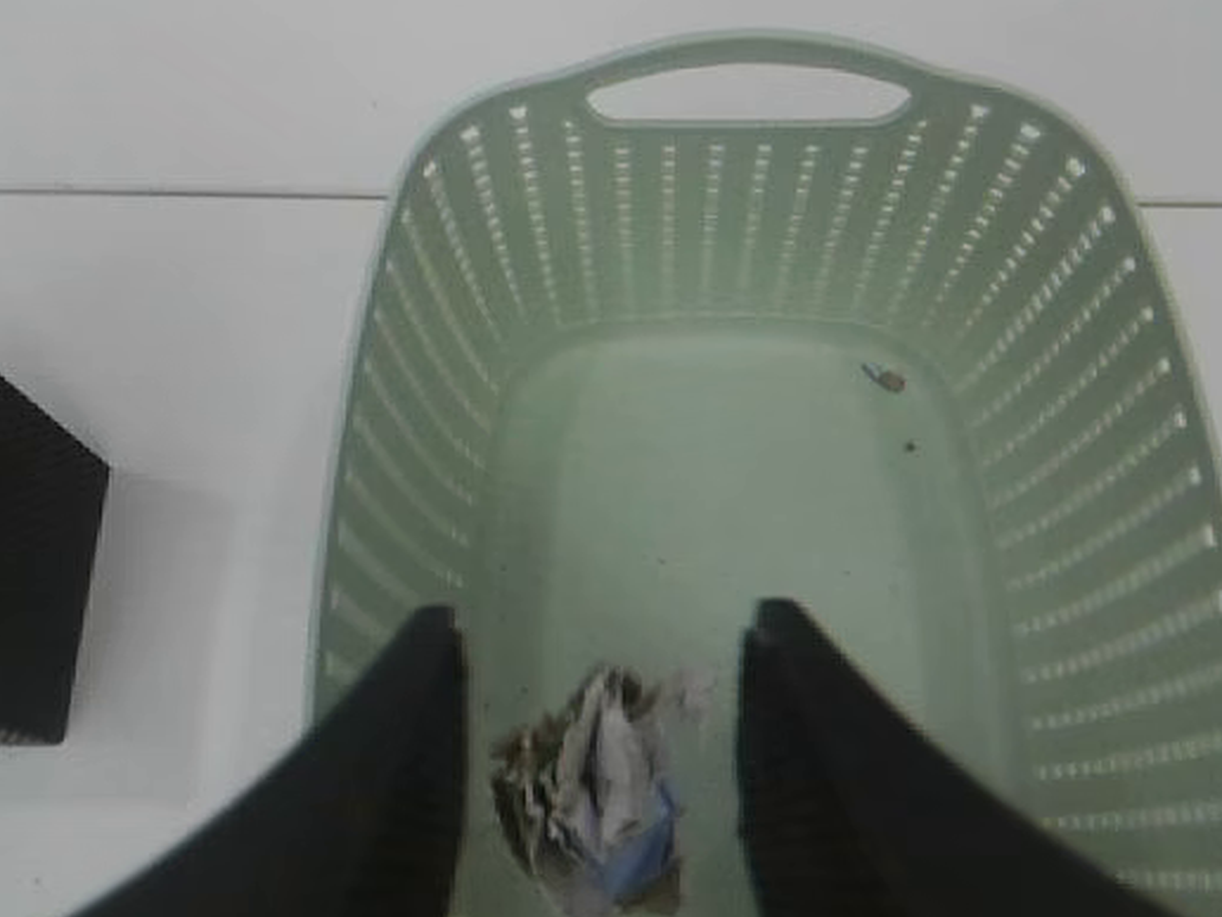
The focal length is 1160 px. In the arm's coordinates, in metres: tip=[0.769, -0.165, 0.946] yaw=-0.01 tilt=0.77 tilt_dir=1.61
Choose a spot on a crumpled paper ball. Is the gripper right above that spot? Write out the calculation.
Crumpled paper ball: pixel (593, 818)
Going straight down, the gripper lands at: (614, 730)
Error right in the picture ≈ -0.005 m
Error up in the picture ≈ -0.018 m
Picture right, in the arm's axes = (cos(yaw), sin(yaw)) = (cos(-0.01), sin(-0.01)) = (1.000, -0.010)
Picture up, in the arm's axes = (-sin(yaw), cos(yaw)) = (0.010, 1.000)
Move = error right * picture right + error up * picture up = -0.005 * (1.000, -0.010) + (-0.018) * (0.010, 1.000) = (-0.005, -0.018) m
Goal = tip + move = (0.769, -0.165) + (-0.005, -0.018) = (0.764, -0.183) m
Length of the move = sqrt((-0.005)^2 + (-0.018)^2) = 0.019 m
Lined up (within 0.02 m)? 0.019 < 0.02, so yes
